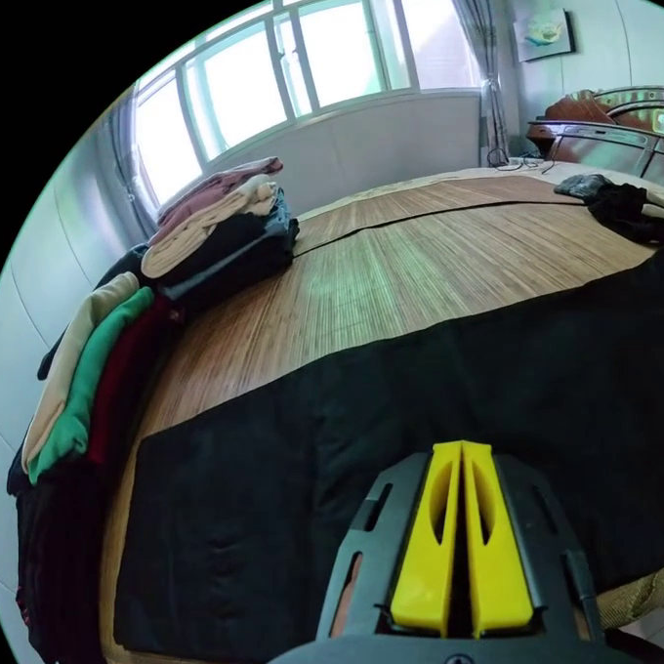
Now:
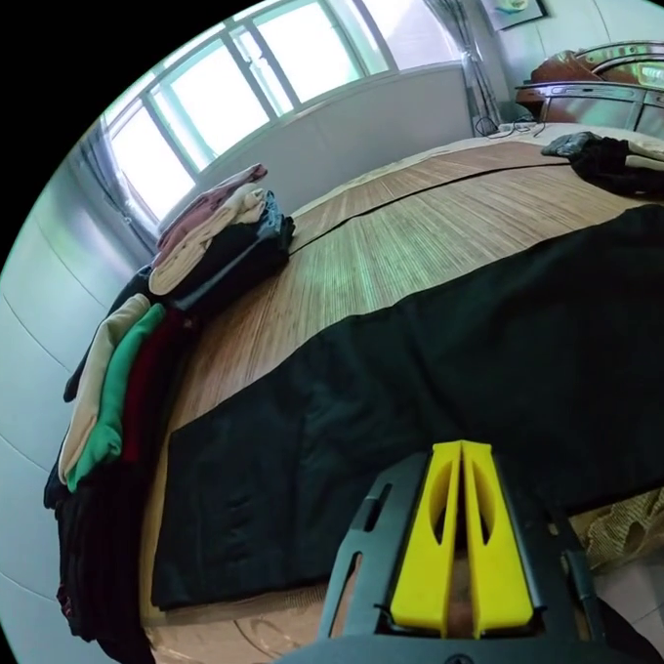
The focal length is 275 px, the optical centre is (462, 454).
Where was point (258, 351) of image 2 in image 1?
[255, 355]
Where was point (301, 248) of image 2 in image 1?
[306, 252]
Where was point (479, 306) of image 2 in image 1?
[528, 343]
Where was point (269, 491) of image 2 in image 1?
[268, 535]
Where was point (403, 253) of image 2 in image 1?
[429, 272]
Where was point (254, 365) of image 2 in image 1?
[249, 372]
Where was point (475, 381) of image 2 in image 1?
[536, 428]
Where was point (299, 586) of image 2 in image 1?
hidden
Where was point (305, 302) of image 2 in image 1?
[313, 308]
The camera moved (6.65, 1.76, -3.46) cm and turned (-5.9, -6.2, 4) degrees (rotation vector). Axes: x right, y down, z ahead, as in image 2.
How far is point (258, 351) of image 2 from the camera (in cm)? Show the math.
Same point in image 1: (255, 355)
Lens distortion: too large to triangulate
Estimated depth ≈ 38.5 cm
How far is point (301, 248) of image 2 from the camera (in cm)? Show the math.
Same point in image 1: (306, 252)
Lens distortion: too large to triangulate
Estimated depth ≈ 60.0 cm
